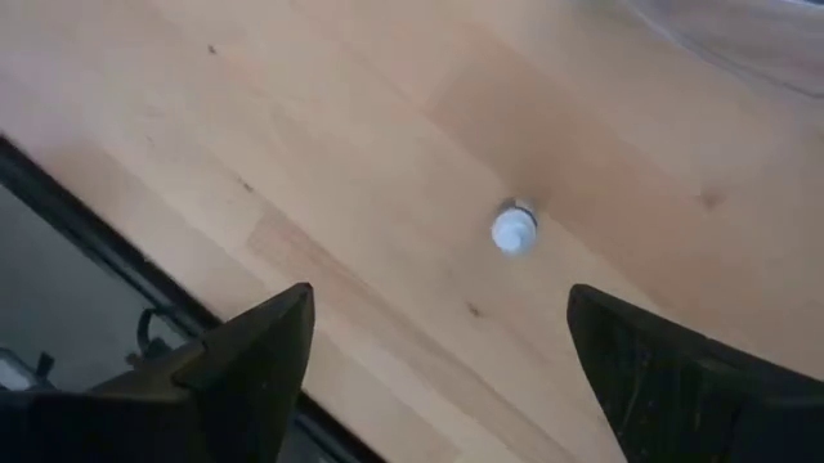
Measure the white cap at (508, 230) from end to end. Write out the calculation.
Physical size ~ 1.7 cm
Opposite edges: (492, 230), (536, 230)
Size in the image = 536 - 492 = 44 px
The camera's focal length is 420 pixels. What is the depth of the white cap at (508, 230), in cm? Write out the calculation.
Depth = focal length * physical size / size in the image = 420 * 1.7 / 44 = 16.2 cm
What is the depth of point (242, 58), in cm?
21.8
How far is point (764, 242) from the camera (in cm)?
17.8
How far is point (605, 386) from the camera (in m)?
0.089
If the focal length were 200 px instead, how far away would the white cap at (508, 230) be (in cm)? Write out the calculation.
Depth = focal length * physical size / size in the image = 200 * 1.7 / 44 = 7.7 cm
